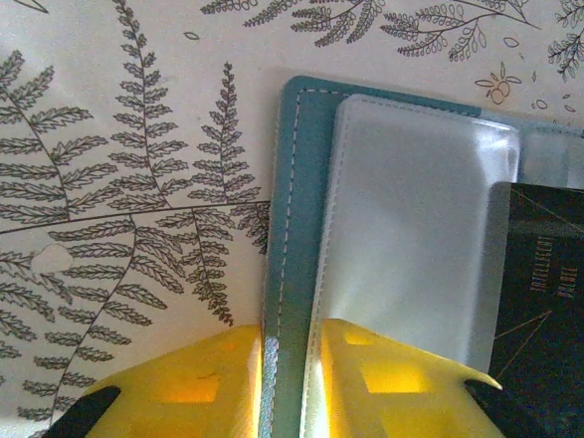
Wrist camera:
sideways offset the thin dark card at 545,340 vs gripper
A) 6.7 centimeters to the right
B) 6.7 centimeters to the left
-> A)
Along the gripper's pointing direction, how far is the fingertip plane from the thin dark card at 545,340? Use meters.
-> 0.005 meters
